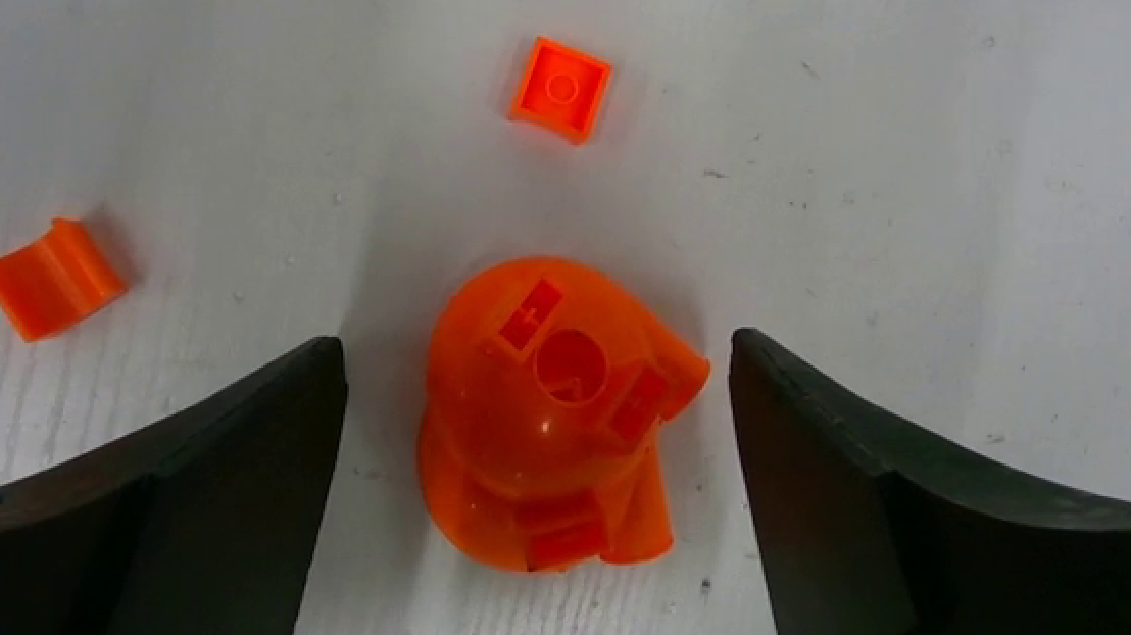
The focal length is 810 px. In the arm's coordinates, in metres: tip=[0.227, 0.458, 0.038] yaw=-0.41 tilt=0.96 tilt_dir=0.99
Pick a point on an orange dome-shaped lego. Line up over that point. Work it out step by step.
Orange dome-shaped lego: at (552, 407)
Going straight down, the gripper lands at: (537, 353)
Offset right in the picture ≈ 0.000 m
Offset up in the picture ≈ -0.009 m
Picture right, in the arm's axes = (cos(yaw), sin(yaw)) = (cos(-0.41), sin(-0.41)) = (0.917, -0.399)
Picture up, in the arm's axes = (-sin(yaw), cos(yaw)) = (0.399, 0.917)
Move = offset right × picture right + offset up × picture up = 0.000 × (0.917, -0.399) + (-0.009) × (0.399, 0.917) = (-0.004, -0.008) m
Target = tip + move = (0.227, 0.458) + (-0.004, -0.008) = (0.223, 0.450) m
Length of the move = √((-0.004)² + (-0.008)²) = 0.009 m
Lined up before the move (within 0.02 m)? 0.009 < 0.02, so yes
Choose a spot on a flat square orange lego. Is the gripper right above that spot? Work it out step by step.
Flat square orange lego: at (562, 86)
Going straight down, the gripper lands at: (537, 353)
Offset right in the picture ≈ 0.006 m
Offset up in the picture ≈ 0.051 m
Picture right, in the arm's axes = (cos(yaw), sin(yaw)) = (cos(-0.41), sin(-0.41)) = (0.917, -0.399)
Picture up, in the arm's axes = (-sin(yaw), cos(yaw)) = (0.399, 0.917)
Move = offset right × picture right + offset up × picture up = 0.006 × (0.917, -0.399) + 0.051 × (0.399, 0.917) = (0.026, 0.044) m
Target = tip + move = (0.227, 0.458) + (0.026, 0.044) = (0.253, 0.502) m
Length of the move = √(0.026² + 0.044²) = 0.051 m
Lined up (within 0.02 m)? 0.051 ≥ 0.02, so no
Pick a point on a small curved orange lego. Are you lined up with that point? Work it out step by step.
Small curved orange lego: at (47, 278)
Going straight down, the gripper lands at: (537, 353)
Offset right in the picture ≈ -0.085 m
Offset up in the picture ≈ 0.014 m
Picture right, in the arm's axes = (cos(yaw), sin(yaw)) = (cos(-0.41), sin(-0.41)) = (0.917, -0.399)
Picture up, in the arm's axes = (-sin(yaw), cos(yaw)) = (0.399, 0.917)
Move = offset right × picture right + offset up × picture up = -0.085 × (0.917, -0.399) + 0.014 × (0.399, 0.917) = (-0.072, 0.047) m
Target = tip + move = (0.227, 0.458) + (-0.072, 0.047) = (0.155, 0.505) m
Length of the move = √((-0.072)² + 0.047²) = 0.086 m
Lined up (within 0.02 m)? 0.086 ≥ 0.02, so no
